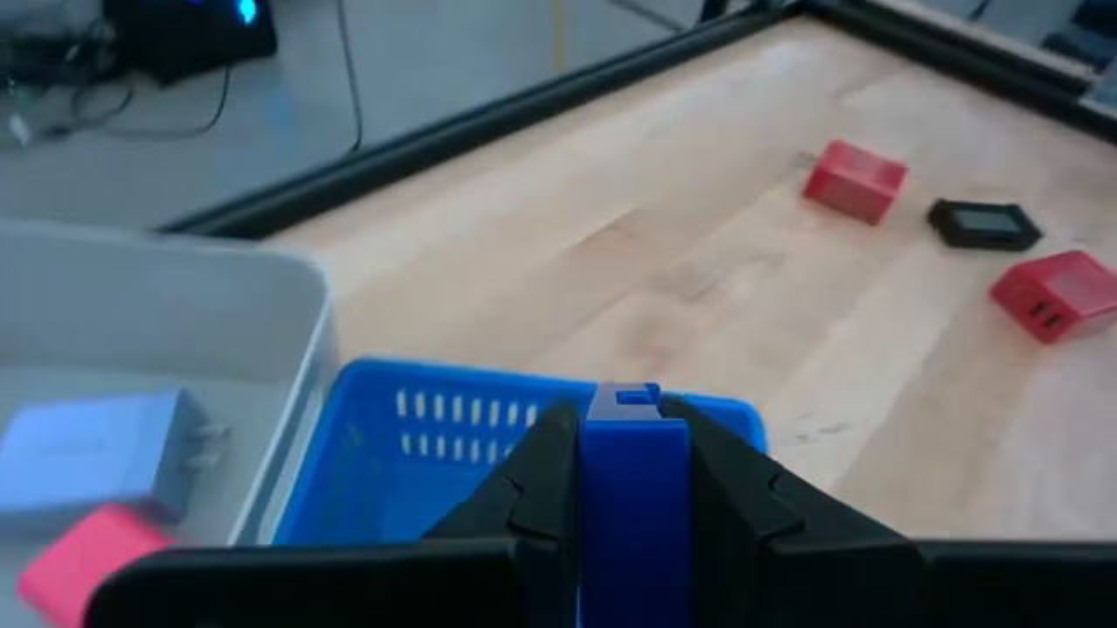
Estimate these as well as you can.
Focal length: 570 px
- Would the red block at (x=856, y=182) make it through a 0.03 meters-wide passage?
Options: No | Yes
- No
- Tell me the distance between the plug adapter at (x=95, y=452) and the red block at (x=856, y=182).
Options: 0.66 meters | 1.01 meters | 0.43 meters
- 0.43 meters
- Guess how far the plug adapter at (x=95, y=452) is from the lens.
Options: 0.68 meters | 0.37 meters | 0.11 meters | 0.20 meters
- 0.20 meters
